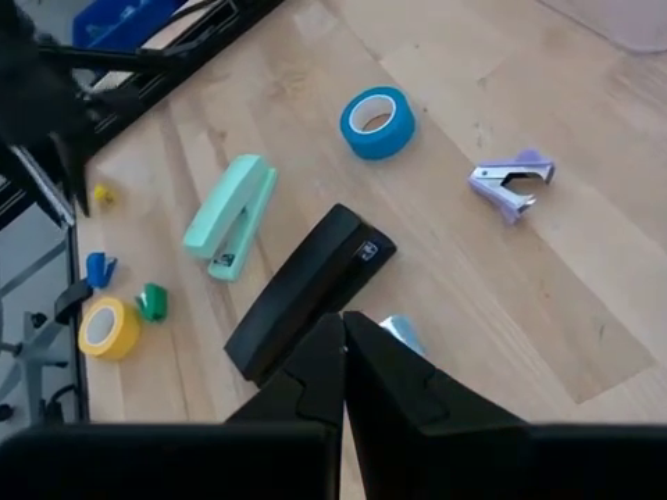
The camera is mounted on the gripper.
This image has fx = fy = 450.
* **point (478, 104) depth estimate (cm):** 38.7
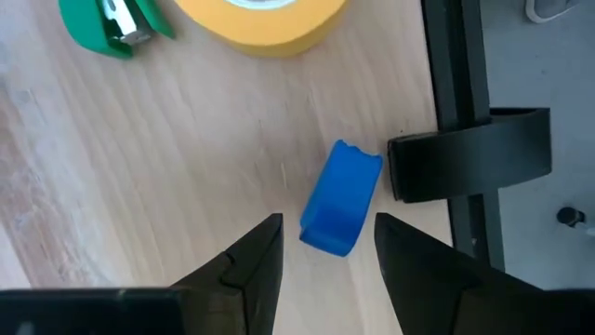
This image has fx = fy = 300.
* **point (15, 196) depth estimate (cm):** 12.9
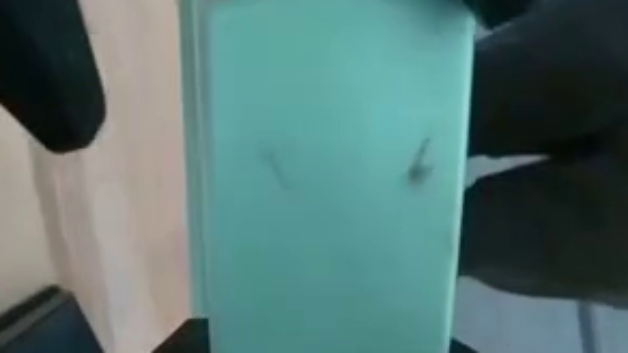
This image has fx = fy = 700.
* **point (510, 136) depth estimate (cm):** 85.6
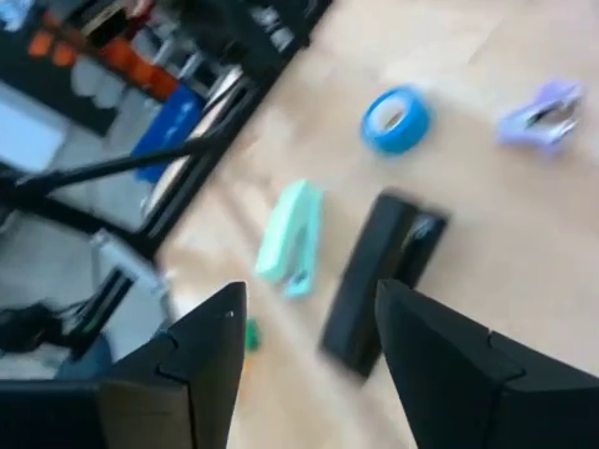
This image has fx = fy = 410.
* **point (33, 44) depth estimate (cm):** 233.0
